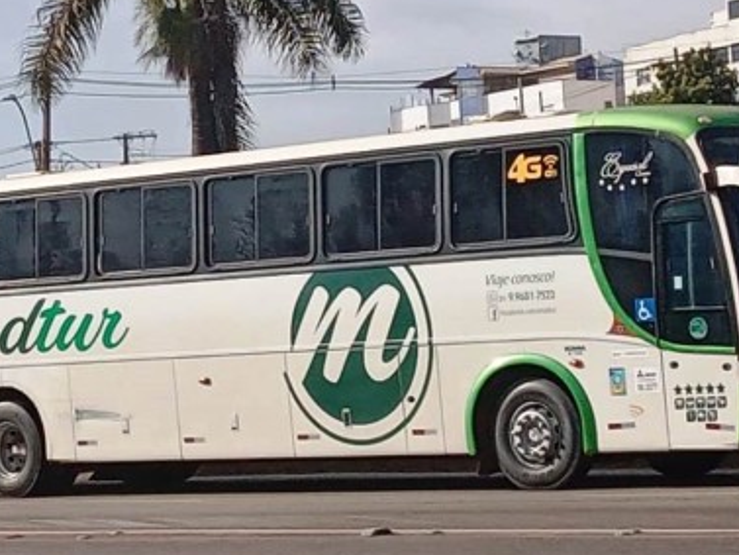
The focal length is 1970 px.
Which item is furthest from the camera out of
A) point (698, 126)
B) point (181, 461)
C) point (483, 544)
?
point (181, 461)

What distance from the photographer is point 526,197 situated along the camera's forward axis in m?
18.2

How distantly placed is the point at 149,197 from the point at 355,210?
102 inches

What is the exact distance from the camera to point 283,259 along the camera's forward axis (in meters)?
19.7

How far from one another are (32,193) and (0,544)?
6.93 metres

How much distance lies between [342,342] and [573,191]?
119 inches

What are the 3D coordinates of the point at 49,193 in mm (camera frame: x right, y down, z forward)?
(-3492, -921, 21479)

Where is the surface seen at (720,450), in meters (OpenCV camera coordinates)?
(3.07, 1.51, 17.20)

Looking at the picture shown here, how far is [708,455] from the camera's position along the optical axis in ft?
62.1

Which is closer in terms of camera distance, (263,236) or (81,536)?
(81,536)

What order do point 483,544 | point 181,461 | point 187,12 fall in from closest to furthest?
point 483,544
point 181,461
point 187,12

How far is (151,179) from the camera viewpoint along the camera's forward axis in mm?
20692

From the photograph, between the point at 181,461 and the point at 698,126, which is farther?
the point at 181,461

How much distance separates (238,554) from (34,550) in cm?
186

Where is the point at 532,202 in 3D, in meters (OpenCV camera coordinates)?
(1.49, -0.68, 18.08)

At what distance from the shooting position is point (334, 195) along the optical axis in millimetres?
19408

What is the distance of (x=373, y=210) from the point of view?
756 inches

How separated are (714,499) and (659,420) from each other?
4.52 ft

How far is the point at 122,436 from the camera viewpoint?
2093 cm

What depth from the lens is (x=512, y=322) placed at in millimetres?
18180

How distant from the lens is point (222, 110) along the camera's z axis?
94.5 ft

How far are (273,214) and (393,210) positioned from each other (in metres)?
1.44

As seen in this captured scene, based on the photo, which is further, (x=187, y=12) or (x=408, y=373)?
(x=187, y=12)
